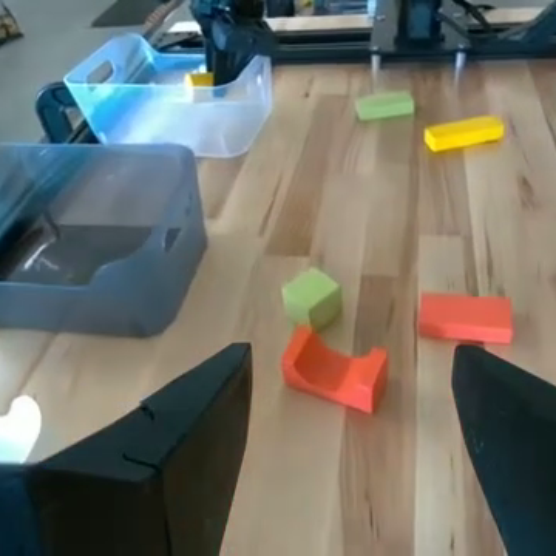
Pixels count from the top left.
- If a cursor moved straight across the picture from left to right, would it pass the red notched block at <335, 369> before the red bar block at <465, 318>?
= yes
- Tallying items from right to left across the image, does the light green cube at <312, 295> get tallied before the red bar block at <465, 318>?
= no
